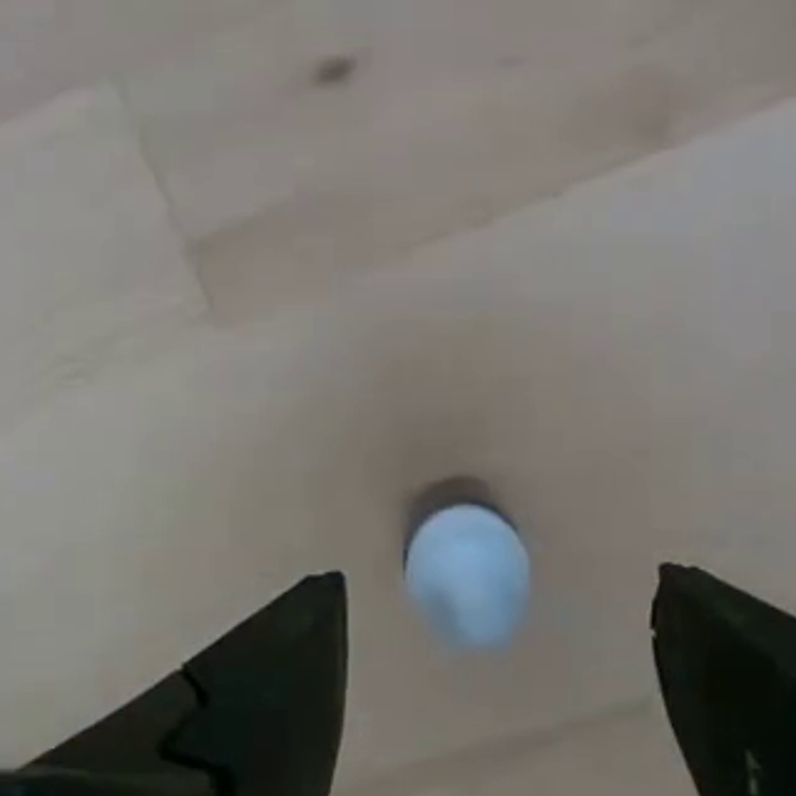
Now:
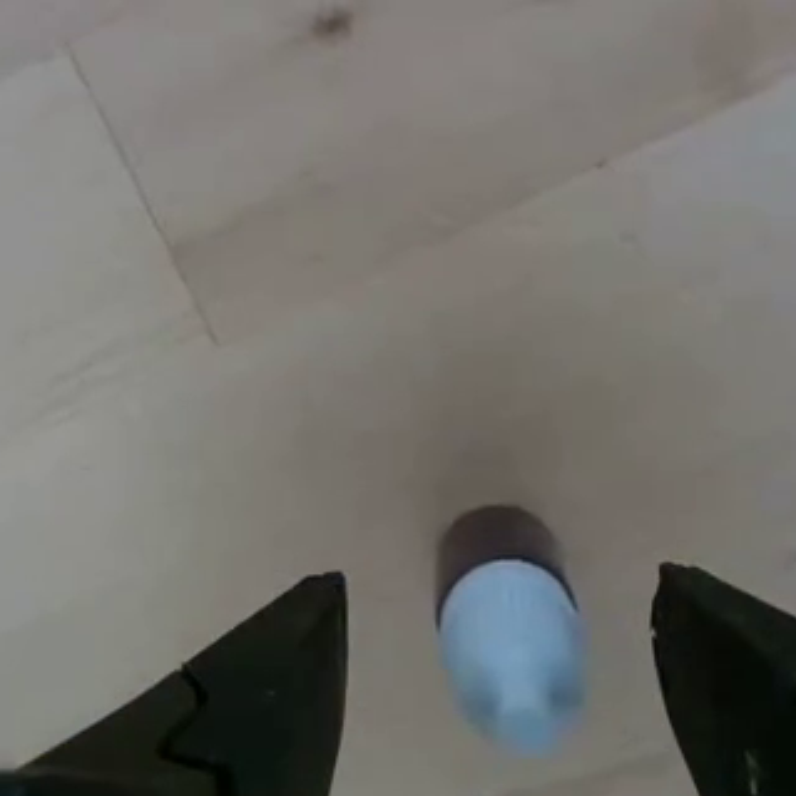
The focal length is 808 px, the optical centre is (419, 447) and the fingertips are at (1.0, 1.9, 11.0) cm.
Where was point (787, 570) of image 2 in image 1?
[712, 551]
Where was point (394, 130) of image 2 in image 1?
[382, 158]
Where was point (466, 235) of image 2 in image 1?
[437, 249]
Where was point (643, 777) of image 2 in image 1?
[590, 732]
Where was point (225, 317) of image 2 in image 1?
[225, 307]
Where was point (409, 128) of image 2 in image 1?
[395, 157]
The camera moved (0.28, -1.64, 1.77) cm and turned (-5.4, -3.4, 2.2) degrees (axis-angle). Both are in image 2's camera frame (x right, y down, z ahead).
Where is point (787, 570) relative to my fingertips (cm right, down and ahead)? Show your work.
Same point in image 1: (712, 551)
Lens distortion: small
With the camera's turn undone = (712, 551) rotated by (5.4, 3.4, -2.2) degrees = (768, 463)
Disparity in y = 463 - 570 = -107 px
Pixels from centre = 463 - 447 = 16 px
Depth = (focal length · move down - pixels from centre · move ahead) / disparity = (808 · (-1.64) - 16 · 1.77) / (-107) = (-1325.12 - 28.32) / (-107) = -1353.44 / (-107) = 12.6 cm
Right of the camera = (x - centre x) · depth / focal length = (787 - 419) · 12.6 / 808 = 5.7 cm
Down from the camera = (y - centre y) · depth / focal length = (570 - 447) · 12.6 / 808 = 1.9 cm
From the fingertips = (right, down, depth) - fingertips = (5.7, 1.9, 12.6) - (1.0, 1.9, 11.0) = (4.7, 0.0, 1.6) cm
Between the fingers? no
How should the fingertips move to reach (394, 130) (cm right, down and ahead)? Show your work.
Same point in image 1: (382, 158)
Lens distortion: small
With the camera's turn undone = (382, 158) rotated by (5.4, 3.4, -2.2) degrees = (416, 70)
Disparity in y = 70 - 130 = -60 px
Pixels from centre = 70 - 447 = -377 px
Depth = (focal length · move down - pixels from centre · move ahead) / disparity = (808 · (-1.64) - (-377) · 1.77) / (-60) = (-1325.12 - (-667.29)) / (-60) = -657.83 / (-60) = 11.0 cm
Right of the camera = (x - centre x) · depth / focal length = (394 - 419) · 11.0 / 808 = -0.3 cm
Down from the camera = (y - centre y) · depth / focal length = (130 - 447) · 11.0 / 808 = -4.3 cm
From the fingertips = (right, down, depth) - fingertips = (-0.3, -4.3, 11.0) - (1.0, 1.9, 11.0) = (-1.3, -6.2, 0.0) cm
Between the fingers? no
